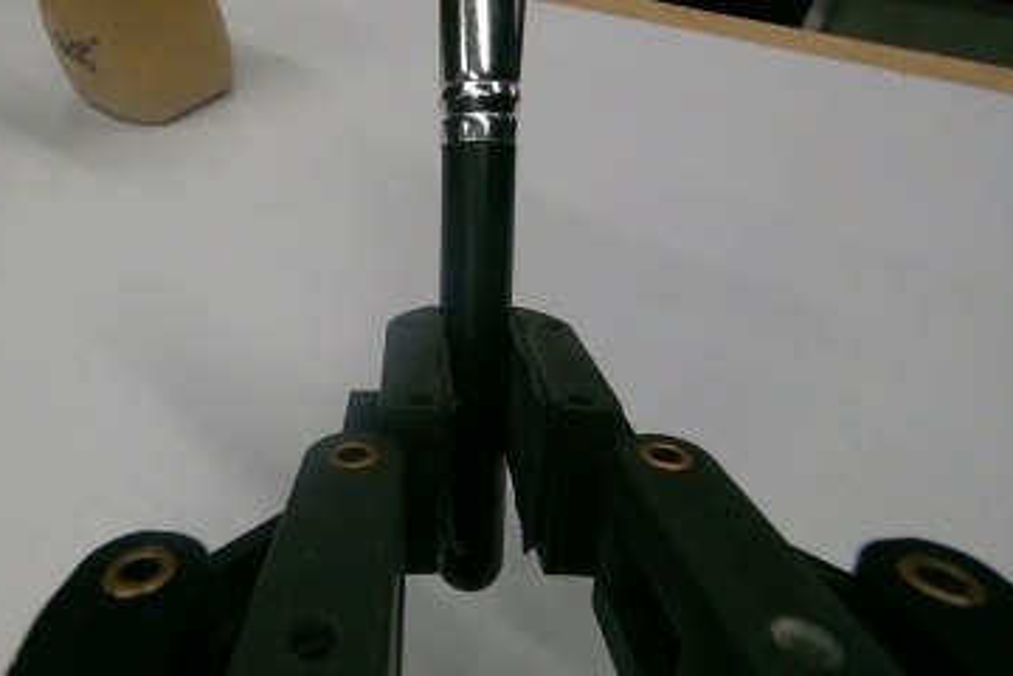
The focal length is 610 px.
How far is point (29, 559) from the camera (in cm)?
14.3
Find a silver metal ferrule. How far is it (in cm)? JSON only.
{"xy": [491, 119], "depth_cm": 8.1}
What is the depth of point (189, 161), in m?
0.263
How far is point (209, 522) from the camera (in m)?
0.148
